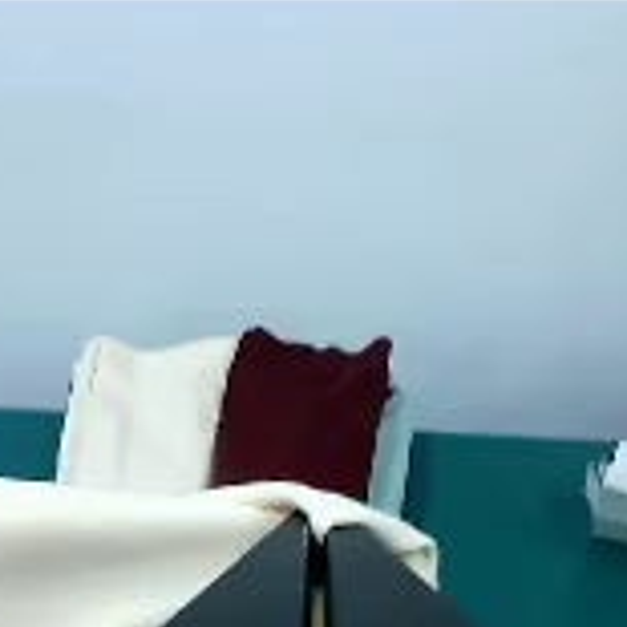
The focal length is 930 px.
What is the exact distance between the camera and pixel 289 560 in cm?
13.7

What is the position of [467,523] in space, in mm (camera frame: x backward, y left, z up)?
(-994, -166, -227)

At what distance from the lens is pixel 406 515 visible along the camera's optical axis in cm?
101.1

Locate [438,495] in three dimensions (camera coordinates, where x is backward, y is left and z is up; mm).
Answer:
(-1034, -140, -204)

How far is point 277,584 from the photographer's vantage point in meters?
0.13

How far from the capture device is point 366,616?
0.12 m

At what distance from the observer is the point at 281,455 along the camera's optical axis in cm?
102.2

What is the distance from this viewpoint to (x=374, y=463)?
3.374 ft

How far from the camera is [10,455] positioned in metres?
1.12

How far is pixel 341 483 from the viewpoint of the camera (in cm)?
99.9

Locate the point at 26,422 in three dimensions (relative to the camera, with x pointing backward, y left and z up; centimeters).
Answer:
(-117.5, 37.1, -14.1)

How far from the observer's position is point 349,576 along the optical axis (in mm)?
131
